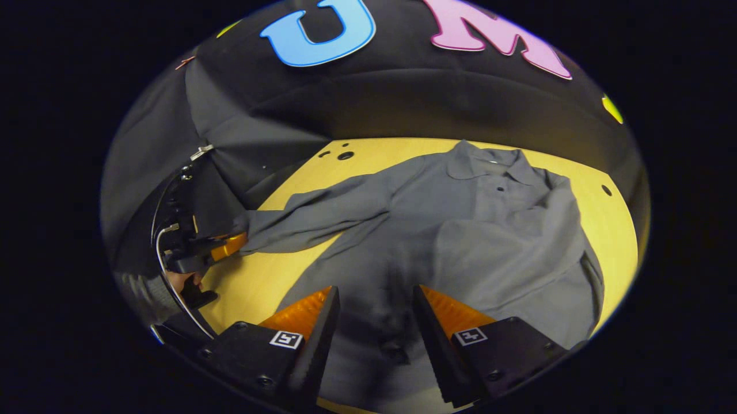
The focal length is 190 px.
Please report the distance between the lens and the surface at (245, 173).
About 23.2 inches.
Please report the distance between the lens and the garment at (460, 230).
About 9.6 inches.
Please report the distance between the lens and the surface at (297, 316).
About 3.5 inches.
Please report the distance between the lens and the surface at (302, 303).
About 4.3 inches.
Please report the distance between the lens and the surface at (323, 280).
About 9.6 inches.
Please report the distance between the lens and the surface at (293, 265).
About 11.4 inches.
